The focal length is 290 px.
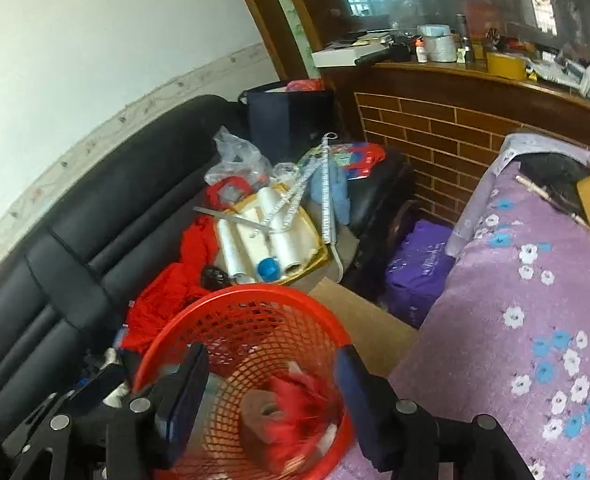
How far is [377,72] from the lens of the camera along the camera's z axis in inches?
30.68

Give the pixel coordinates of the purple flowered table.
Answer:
(557, 336)

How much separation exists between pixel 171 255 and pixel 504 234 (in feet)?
3.109

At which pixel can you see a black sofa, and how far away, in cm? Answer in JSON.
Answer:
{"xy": [57, 251], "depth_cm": 72.4}

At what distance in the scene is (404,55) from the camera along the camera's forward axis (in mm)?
693

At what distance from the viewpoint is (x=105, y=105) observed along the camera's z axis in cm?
88.8

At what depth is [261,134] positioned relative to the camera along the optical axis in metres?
0.966

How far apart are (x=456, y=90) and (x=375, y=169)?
356mm

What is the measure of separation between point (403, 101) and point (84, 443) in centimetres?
97.1

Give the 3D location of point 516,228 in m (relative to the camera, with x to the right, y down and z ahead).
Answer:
(0.260, -0.023, 0.262)

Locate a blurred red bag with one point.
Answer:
(300, 408)

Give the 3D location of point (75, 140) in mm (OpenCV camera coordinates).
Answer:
(-854, -436, 848)

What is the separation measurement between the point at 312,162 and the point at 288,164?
85mm

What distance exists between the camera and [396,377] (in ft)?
0.676

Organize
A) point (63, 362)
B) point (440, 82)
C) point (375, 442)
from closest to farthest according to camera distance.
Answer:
point (375, 442) < point (440, 82) < point (63, 362)

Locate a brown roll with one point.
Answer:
(260, 415)

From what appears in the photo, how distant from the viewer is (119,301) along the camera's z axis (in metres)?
0.833

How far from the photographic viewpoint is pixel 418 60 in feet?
2.164

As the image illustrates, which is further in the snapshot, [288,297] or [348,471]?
[288,297]

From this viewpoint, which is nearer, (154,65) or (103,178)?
(103,178)

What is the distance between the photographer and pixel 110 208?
829mm
